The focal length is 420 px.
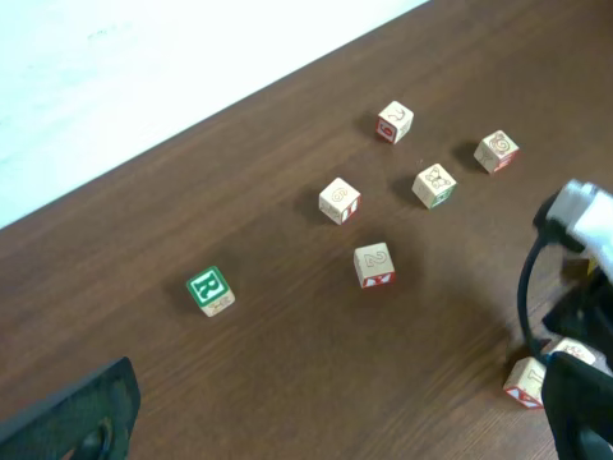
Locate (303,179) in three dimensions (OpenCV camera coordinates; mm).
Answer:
(-3, -56, 466)

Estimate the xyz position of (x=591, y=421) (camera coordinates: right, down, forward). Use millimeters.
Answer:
(54, 36, 73)

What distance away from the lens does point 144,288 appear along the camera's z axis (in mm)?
416

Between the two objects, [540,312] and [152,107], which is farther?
[152,107]

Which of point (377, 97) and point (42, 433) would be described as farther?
point (377, 97)

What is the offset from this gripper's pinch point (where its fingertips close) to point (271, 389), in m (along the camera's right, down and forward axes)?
(-0.038, 0.106, 0.273)

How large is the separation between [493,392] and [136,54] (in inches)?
17.72

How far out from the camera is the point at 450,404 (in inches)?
13.90

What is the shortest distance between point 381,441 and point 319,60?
0.453m

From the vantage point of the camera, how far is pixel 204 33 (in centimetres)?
42.6

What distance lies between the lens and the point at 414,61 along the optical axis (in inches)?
21.44

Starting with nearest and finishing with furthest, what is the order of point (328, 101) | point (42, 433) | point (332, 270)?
point (42, 433)
point (332, 270)
point (328, 101)

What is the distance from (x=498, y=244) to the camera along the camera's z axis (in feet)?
1.377

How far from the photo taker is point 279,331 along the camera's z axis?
0.390 meters

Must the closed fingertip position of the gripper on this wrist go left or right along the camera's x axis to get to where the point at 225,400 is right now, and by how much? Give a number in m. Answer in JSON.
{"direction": "left", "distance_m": 0.077}

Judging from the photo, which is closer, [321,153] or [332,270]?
[332,270]

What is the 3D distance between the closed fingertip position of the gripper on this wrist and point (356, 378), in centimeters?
29.3

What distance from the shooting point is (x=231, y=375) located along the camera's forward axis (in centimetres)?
37.5

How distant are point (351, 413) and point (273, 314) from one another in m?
0.113

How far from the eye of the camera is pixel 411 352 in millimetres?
375

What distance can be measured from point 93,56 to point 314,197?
240 mm

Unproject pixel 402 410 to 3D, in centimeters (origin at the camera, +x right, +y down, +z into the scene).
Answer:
(8.4, 15.7, 35.3)

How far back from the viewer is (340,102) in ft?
1.691

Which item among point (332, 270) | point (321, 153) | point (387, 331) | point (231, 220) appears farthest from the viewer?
point (321, 153)

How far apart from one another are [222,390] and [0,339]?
0.211 metres

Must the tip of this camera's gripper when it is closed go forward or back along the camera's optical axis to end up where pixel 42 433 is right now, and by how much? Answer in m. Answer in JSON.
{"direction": "back", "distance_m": 0.025}
